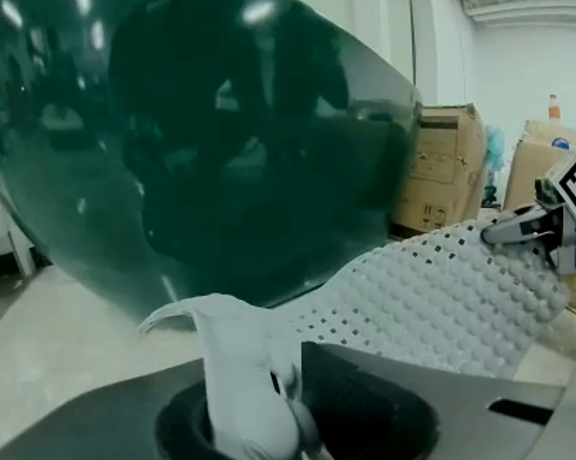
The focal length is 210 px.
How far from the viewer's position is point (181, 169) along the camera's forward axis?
0.238 metres

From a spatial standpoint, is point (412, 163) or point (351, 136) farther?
point (412, 163)

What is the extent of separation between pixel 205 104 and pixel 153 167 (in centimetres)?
9.5

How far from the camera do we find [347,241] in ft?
1.728

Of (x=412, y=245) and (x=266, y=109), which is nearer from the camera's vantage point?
(x=266, y=109)

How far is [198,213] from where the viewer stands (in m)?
0.274

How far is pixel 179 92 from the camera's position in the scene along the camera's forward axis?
0.197 meters

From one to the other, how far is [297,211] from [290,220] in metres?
0.020

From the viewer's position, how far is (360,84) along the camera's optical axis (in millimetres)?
340

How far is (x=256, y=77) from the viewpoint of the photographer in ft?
0.779

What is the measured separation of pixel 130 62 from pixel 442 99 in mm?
2376

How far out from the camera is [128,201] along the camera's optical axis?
8.66 inches

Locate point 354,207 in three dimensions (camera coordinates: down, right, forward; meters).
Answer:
(-0.053, 0.154, 0.481)

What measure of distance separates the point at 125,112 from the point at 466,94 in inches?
122.48

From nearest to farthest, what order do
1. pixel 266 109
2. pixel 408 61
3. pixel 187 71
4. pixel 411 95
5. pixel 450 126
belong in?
pixel 187 71
pixel 266 109
pixel 411 95
pixel 450 126
pixel 408 61

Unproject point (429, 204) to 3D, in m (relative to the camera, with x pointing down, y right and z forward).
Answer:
(-0.100, 0.539, 0.727)

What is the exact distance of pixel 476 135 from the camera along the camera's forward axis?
0.569 m

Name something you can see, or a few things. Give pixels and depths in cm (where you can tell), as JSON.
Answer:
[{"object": "mat", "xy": [443, 289]}, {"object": "tub", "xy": [188, 126], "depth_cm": 22.1}]
